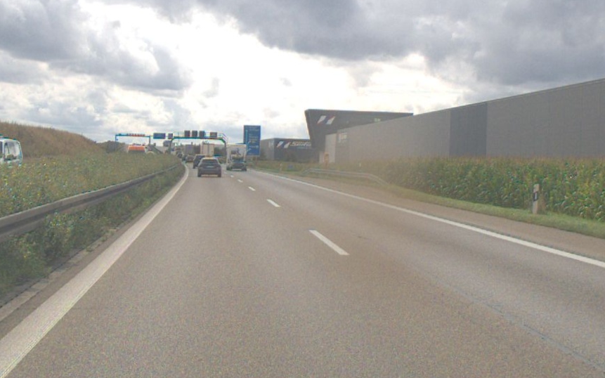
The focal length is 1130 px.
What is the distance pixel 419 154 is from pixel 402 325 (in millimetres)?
60359

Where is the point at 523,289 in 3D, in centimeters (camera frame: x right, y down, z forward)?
(268, 117, 1401)

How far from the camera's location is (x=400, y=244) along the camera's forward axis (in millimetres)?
21019

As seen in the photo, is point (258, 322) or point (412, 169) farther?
point (412, 169)

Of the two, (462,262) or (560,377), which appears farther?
(462,262)

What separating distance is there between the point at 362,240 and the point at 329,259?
4411 millimetres

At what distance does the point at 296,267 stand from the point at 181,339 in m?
6.63

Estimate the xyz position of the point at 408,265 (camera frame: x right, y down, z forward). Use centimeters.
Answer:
(156, 109, 1691)

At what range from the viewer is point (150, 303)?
1189cm

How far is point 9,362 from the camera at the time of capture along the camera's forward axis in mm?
8509

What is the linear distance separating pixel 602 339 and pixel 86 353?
4528mm

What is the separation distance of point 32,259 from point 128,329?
4.81m

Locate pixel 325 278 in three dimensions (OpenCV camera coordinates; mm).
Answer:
(299, 1118, 14908)

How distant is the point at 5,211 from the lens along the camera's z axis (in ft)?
45.2

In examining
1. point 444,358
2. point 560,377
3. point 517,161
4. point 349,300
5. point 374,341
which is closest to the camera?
point 560,377

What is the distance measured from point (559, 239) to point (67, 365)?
16.6 meters

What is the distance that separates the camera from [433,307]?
39.9ft

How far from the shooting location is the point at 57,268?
1592 cm

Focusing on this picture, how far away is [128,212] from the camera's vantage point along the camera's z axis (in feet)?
99.1

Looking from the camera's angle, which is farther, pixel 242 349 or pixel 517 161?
pixel 517 161

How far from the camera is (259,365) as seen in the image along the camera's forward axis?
8.51 meters

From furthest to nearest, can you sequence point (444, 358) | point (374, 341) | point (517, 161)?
point (517, 161)
point (374, 341)
point (444, 358)

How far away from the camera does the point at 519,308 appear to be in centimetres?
1222
